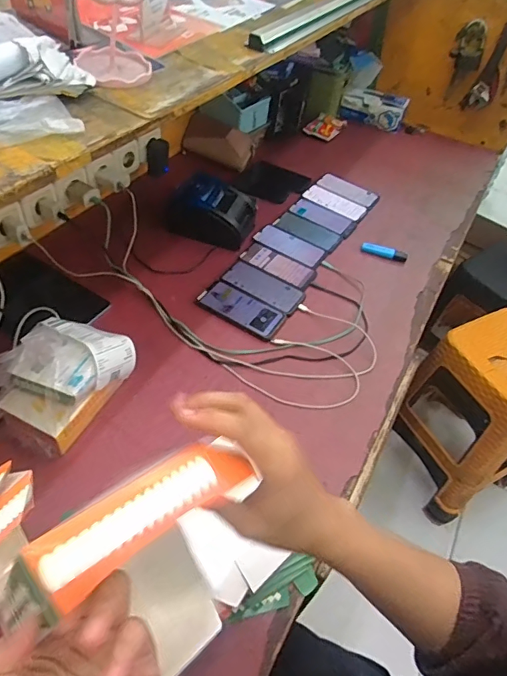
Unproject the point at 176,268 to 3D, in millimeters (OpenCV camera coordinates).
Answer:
(-163, -150, 962)

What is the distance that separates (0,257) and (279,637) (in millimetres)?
765

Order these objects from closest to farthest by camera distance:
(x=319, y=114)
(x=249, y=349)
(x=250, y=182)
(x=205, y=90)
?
(x=205, y=90)
(x=249, y=349)
(x=250, y=182)
(x=319, y=114)

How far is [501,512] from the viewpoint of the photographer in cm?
170.2

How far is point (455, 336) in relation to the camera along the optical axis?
1.263m

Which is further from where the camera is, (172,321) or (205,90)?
(172,321)

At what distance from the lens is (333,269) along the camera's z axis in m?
1.034

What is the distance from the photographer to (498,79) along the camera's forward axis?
4.287 feet

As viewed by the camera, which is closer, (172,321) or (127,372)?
(127,372)

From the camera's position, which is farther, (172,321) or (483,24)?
(483,24)

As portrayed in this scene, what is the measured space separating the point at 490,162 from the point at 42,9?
4.196 ft

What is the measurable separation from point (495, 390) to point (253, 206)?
764 mm

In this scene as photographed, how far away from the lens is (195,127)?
1.260m

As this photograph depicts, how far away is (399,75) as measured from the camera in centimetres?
152.6

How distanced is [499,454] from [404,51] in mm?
1280

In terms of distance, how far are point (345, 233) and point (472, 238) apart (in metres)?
1.400

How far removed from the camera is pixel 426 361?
1.351 m

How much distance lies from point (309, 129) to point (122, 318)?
3.027 ft

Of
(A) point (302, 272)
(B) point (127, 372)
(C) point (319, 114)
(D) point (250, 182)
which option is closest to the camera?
(B) point (127, 372)

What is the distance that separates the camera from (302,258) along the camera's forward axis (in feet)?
3.410

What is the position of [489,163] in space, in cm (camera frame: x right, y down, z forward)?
(72.1, -53.8, 137.4)

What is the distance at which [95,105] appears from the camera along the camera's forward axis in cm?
53.5

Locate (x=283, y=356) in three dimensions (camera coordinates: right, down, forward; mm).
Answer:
(55, 31, 860)
